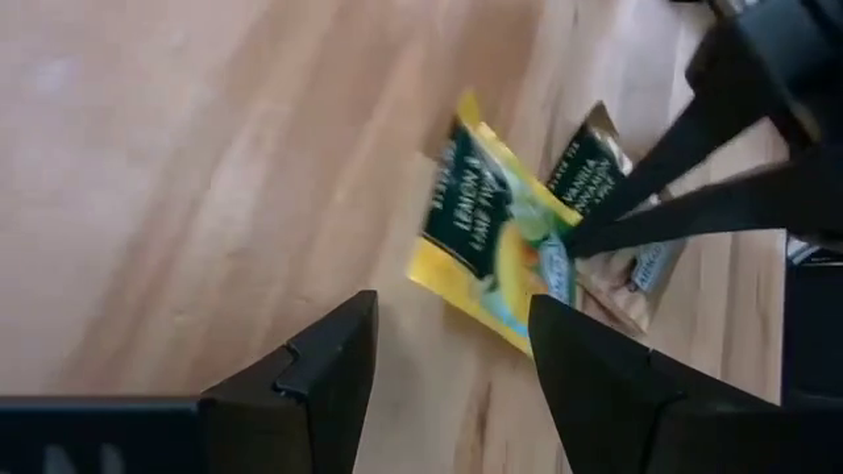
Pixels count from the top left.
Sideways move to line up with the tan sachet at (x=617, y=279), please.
About 2.7 inches to the right.
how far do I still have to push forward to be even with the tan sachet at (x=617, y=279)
Close to 2.4 inches.
